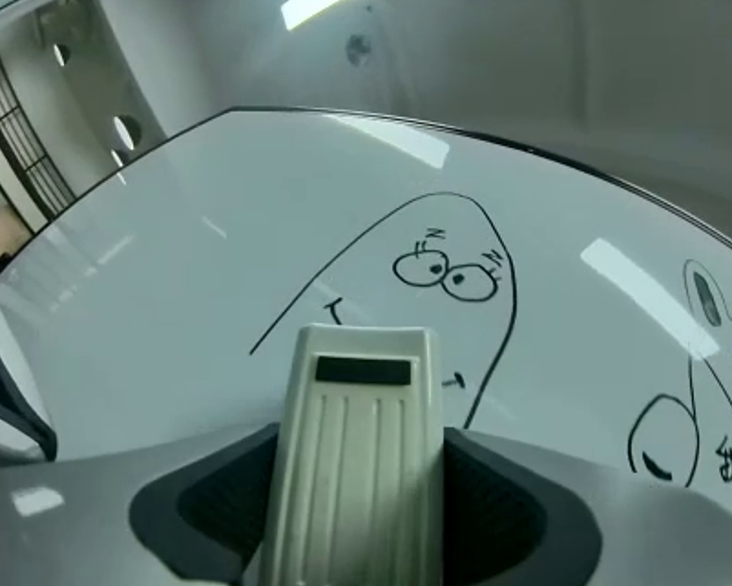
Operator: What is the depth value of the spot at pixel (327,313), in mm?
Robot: 157
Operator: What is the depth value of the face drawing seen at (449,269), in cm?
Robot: 16.9
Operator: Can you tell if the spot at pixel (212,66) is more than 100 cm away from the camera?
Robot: yes
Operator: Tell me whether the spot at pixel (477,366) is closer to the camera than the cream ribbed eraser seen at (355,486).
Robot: no
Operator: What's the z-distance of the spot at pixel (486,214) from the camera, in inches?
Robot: 7.9
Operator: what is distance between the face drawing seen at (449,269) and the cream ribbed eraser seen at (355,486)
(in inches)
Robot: 5.3
